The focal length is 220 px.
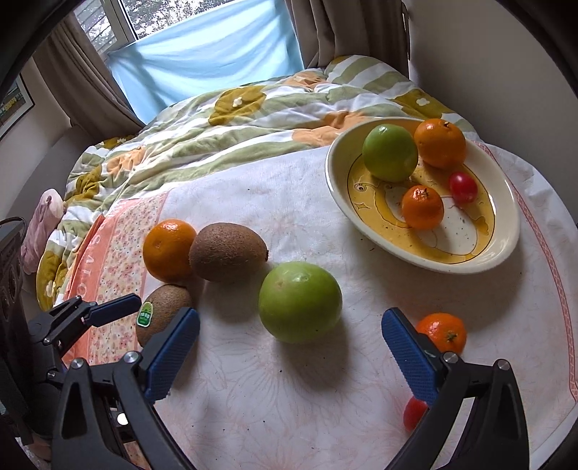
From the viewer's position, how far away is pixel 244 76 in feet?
3.33

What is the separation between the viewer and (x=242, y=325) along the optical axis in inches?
6.25

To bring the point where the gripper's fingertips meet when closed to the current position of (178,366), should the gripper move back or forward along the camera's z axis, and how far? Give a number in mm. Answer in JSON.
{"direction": "back", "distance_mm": 50}

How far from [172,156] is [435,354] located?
32.12 inches

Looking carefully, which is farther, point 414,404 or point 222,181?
point 222,181

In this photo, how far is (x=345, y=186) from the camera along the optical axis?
193 mm

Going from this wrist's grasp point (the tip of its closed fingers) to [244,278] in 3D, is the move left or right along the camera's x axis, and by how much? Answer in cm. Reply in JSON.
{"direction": "left", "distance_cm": 3.5}

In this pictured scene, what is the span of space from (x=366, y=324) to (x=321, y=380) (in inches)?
1.93

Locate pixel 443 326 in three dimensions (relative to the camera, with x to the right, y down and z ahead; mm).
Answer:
(93, 47, 103)

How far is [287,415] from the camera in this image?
0.389 ft

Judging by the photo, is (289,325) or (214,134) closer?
(289,325)

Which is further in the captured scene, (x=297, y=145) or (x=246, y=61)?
(x=246, y=61)

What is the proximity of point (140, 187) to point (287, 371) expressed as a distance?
0.81 meters

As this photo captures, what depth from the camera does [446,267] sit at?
0.11 m

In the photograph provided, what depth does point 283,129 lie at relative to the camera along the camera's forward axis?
60.9 centimetres

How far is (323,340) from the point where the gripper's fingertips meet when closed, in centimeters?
3.8

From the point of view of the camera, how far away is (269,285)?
0.416 ft

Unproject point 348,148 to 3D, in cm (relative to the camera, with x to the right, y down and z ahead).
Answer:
(6.0, -10.1, 20.4)

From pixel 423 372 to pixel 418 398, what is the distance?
13mm

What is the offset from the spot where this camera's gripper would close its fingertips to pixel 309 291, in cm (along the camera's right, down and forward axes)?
(1.0, -1.3, -1.2)

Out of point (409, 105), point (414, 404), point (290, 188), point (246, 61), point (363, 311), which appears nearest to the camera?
point (414, 404)

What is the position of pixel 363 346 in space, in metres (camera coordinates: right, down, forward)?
(0.050, 0.067, 0.134)

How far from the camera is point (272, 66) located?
0.98m

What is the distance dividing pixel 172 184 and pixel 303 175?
0.55 m

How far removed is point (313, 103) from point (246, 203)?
1.848ft

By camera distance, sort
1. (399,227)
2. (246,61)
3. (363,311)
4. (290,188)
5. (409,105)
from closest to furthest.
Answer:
(363,311) < (399,227) < (290,188) < (409,105) < (246,61)

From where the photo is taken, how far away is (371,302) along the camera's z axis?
0.15m
